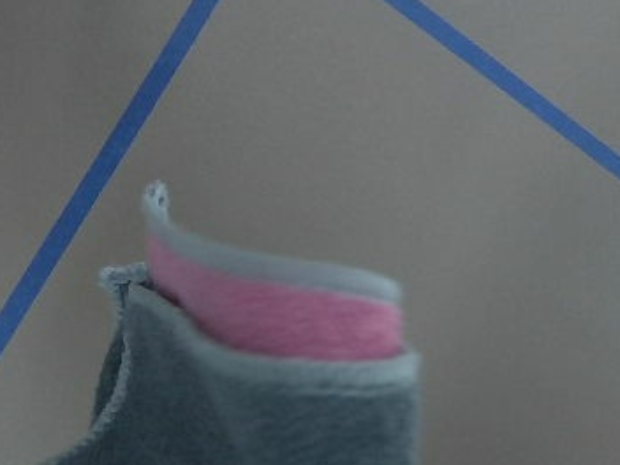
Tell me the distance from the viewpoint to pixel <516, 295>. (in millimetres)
454
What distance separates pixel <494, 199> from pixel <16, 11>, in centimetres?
25.2
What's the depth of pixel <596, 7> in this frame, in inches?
16.8
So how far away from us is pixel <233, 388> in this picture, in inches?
5.7
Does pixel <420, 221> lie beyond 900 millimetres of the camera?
Nope.
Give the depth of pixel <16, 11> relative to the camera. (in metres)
0.329
